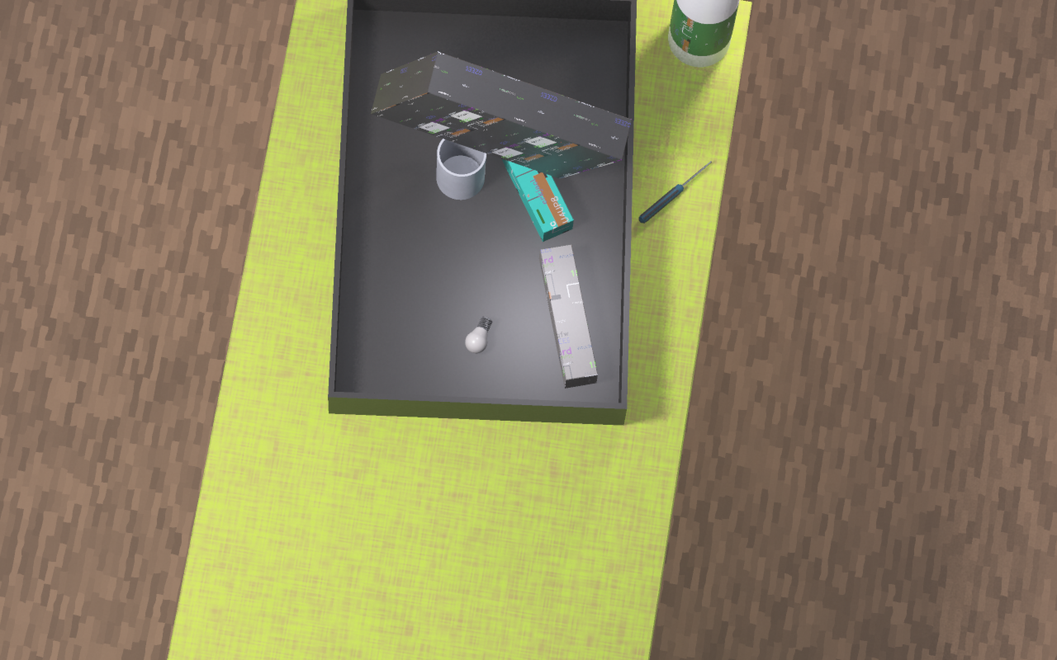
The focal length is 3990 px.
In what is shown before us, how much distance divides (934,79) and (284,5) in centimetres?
103.1

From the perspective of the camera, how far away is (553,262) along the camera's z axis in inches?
213.81

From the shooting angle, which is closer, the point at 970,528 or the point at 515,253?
the point at 515,253

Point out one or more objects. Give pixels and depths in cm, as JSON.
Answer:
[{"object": "box", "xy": [568, 316], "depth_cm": 540.7}, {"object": "bulb", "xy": [478, 337], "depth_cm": 540.3}]

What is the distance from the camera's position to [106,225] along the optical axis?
20.207 feet

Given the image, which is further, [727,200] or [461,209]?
[727,200]

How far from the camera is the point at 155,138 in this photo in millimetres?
6207

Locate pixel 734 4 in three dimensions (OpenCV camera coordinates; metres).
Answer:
(0.279, -0.441, 5.402)

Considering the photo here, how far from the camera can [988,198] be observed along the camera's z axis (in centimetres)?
622.5

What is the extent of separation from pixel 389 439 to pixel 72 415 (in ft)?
2.764

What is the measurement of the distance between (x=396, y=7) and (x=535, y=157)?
35.0 centimetres

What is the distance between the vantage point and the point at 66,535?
6000 mm

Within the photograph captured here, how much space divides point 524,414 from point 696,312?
28.7 cm

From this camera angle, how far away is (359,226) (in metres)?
5.479

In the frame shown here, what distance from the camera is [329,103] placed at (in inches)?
218.01

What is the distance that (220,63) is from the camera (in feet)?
20.507

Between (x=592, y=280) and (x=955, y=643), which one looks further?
(x=955, y=643)

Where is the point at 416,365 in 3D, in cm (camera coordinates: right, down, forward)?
(-15.2, 4.9, 541.8)
